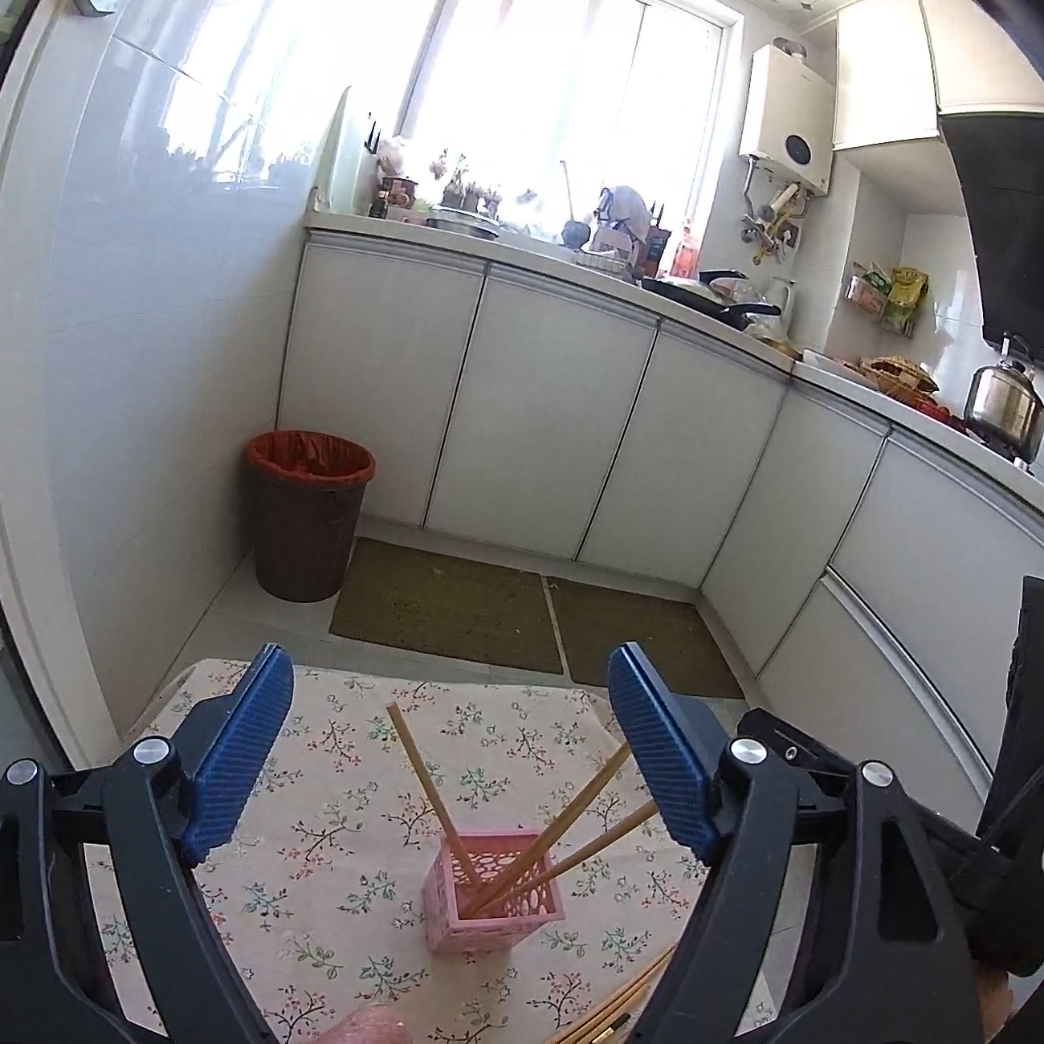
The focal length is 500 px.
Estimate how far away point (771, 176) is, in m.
1.131
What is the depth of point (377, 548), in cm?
125.3
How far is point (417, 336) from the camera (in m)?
1.015
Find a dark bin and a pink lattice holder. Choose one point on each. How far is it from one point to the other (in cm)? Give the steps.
Dark bin: pixel (308, 480), depth: about 85.4 cm
Pink lattice holder: pixel (500, 926), depth: about 23.5 cm
Difference in the image plane: about 43.8 cm
Depth difference = 85.4 - 23.5 = 61.9 cm
Distance = sqrt(difference in the image plane^2 + depth difference^2) = sqrt(43.8^2 + 61.9^2) = 75.8 cm
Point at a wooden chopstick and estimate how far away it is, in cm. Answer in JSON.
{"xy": [442, 809], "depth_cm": 28.1}
